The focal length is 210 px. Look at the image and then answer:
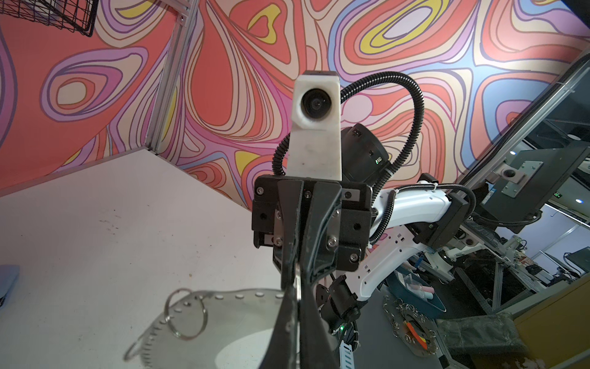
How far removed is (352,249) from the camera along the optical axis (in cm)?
17.7

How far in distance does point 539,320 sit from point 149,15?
306.7cm

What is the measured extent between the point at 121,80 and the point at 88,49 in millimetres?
106

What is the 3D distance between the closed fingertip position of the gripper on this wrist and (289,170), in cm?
10.8

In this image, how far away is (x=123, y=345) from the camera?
0.337 meters

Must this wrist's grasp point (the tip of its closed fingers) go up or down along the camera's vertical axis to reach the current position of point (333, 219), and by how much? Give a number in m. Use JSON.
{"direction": "up", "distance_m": 0.022}

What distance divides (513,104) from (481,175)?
8.20 inches

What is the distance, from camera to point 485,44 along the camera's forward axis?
562mm

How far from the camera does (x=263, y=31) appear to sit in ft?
2.021

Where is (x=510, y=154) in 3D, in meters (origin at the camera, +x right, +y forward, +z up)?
(0.735, 0.705, 0.086)

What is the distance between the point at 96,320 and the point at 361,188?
0.472 metres

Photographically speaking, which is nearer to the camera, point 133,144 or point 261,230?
point 261,230

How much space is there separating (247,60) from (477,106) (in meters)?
0.715

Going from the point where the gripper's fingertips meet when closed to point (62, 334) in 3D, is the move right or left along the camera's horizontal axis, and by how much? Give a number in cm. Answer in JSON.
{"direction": "left", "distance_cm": 35.5}

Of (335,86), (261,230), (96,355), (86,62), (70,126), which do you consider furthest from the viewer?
(70,126)

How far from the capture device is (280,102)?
68.1 cm

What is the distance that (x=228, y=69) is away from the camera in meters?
0.669

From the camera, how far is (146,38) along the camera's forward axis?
56.2cm

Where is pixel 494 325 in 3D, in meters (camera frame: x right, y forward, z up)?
(1.797, 1.866, -1.226)

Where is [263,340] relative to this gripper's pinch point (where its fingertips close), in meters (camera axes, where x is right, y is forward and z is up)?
(-0.072, 0.358, -0.276)

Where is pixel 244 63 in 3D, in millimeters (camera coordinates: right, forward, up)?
(-166, 654, 351)

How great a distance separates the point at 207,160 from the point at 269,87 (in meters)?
0.353

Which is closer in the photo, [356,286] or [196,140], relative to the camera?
[356,286]

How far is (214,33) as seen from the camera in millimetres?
637

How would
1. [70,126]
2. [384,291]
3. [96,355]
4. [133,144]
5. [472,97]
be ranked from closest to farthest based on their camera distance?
[96,355] < [70,126] < [472,97] < [133,144] < [384,291]

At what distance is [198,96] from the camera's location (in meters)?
0.712

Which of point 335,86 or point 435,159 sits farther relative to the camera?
point 435,159
